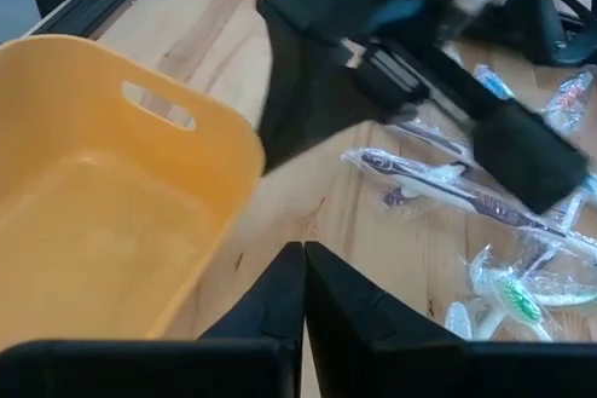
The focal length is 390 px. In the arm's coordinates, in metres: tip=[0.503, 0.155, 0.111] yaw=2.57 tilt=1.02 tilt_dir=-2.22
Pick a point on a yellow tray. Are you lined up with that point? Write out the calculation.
Yellow tray: pixel (65, 202)
Going straight down, the gripper lands at: (266, 360)
Error right in the image ≈ -0.123 m
Error up in the image ≈ 0.082 m
Image right, in the arm's axes = (cos(yaw), sin(yaw)) = (cos(2.57), sin(2.57)) = (-0.841, 0.541)
Image up, in the arm's axes = (-sin(yaw), cos(yaw)) = (-0.541, -0.841)
Move = error right * image right + error up * image up = -0.123 * (-0.841, 0.541) + 0.082 * (-0.541, -0.841) = (0.059, -0.136) m
Target = tip + move = (0.503, 0.155) + (0.059, -0.136) = (0.562, 0.019) m
Length of the move = sqrt(0.059^2 + (-0.136)^2) = 0.148 m
Lined up (within 0.02 m)? 0.148 >= 0.02, so no
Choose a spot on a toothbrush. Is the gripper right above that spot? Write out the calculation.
Toothbrush: pixel (465, 196)
Going straight down, the gripper lands at: (266, 360)
Error right in the image ≈ 0.131 m
Error up in the image ≈ 0.103 m
Image right, in the arm's axes = (cos(yaw), sin(yaw)) = (cos(2.57), sin(2.57)) = (-0.841, 0.541)
Image up, in the arm's axes = (-sin(yaw), cos(yaw)) = (-0.541, -0.841)
Move = error right * image right + error up * image up = 0.131 * (-0.841, 0.541) + 0.103 * (-0.541, -0.841) = (-0.166, -0.016) m
Target = tip + move = (0.503, 0.155) + (-0.166, -0.016) = (0.337, 0.139) m
Length of the move = sqrt((-0.166)^2 + (-0.016)^2) = 0.167 m
Lined up (within 0.02 m)? 0.167 >= 0.02, so no
